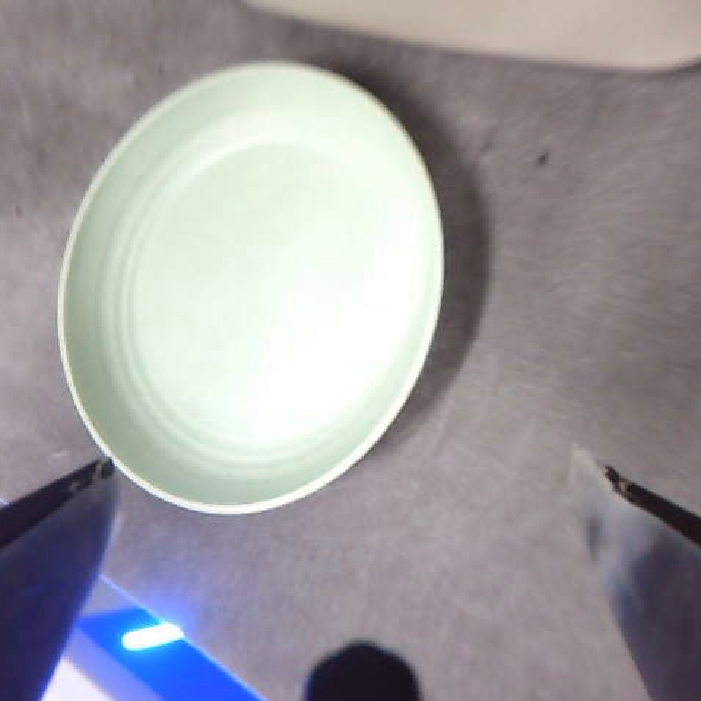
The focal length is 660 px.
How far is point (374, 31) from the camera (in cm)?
28.2
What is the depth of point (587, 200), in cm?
25.6
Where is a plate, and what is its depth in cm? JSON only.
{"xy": [251, 285], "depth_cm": 30.9}
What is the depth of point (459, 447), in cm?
26.6
